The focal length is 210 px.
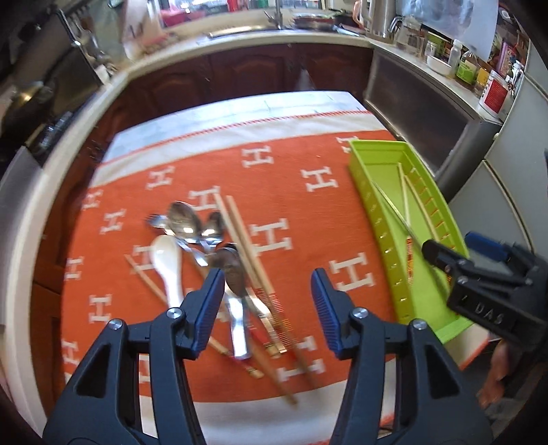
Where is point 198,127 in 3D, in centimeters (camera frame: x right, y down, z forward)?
(-15.2, -19.0, 41.3)

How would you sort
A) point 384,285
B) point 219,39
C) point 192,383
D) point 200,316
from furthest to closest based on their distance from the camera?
point 219,39 > point 384,285 > point 192,383 > point 200,316

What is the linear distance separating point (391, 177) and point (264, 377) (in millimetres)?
341

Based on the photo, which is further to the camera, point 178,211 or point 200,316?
point 178,211

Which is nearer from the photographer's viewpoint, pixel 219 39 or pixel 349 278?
pixel 349 278

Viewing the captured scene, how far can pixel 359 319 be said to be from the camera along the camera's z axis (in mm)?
71

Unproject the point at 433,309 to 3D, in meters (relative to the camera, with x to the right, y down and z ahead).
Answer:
(0.212, 0.122, 0.188)

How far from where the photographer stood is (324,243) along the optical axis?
0.253 metres

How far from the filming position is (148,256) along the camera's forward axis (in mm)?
252

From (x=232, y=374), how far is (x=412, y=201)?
34.6 centimetres

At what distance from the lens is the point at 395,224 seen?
0.851 ft

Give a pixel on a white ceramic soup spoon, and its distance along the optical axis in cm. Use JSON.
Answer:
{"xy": [168, 264], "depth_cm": 23.8}

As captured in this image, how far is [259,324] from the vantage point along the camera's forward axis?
204 millimetres

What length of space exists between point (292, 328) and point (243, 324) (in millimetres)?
55

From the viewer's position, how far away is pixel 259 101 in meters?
0.465

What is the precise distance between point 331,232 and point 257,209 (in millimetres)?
102

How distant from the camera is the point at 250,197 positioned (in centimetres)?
29.6

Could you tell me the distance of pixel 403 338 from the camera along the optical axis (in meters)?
0.062
